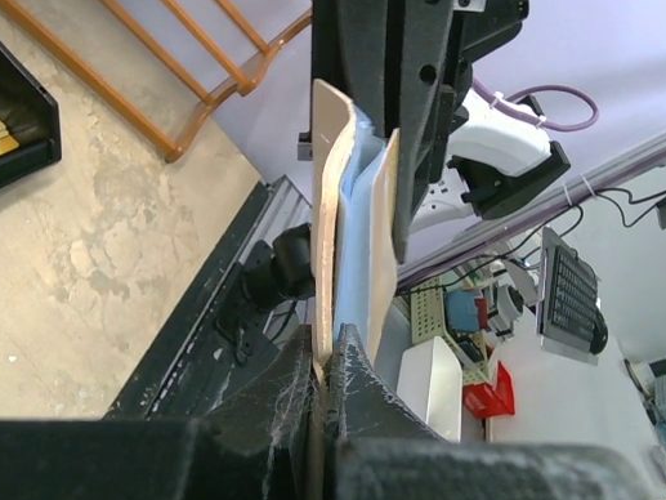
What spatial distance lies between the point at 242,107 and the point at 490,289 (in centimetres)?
104.3

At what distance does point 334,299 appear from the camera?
0.127 m

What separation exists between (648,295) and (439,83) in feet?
10.278

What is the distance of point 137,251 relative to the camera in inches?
24.13

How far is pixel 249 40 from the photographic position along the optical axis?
0.761 m

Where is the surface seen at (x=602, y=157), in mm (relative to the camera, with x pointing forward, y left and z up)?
(835, -463, 158)

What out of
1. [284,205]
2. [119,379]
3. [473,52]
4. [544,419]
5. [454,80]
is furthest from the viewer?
[544,419]

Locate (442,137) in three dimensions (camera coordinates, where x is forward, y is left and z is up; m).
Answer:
(0.257, -0.057, 0.058)

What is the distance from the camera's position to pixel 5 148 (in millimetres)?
520

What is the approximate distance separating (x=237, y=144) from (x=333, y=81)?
2.421 feet

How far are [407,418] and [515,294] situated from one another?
1.621 metres

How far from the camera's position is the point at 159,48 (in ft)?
2.594

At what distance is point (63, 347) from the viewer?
490 mm

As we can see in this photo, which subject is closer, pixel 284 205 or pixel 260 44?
pixel 260 44

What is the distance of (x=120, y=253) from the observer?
591 mm

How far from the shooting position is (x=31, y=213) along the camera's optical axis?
1.721 ft

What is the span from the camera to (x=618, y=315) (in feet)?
9.516

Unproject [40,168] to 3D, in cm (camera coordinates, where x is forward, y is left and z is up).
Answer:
(51.9, 29.7, 8.3)

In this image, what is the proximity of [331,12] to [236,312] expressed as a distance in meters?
0.526

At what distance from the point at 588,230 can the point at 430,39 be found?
273.9 centimetres

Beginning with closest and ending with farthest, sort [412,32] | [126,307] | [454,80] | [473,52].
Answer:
1. [412,32]
2. [454,80]
3. [473,52]
4. [126,307]

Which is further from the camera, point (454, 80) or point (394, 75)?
point (454, 80)

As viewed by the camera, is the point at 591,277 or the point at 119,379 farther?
the point at 591,277
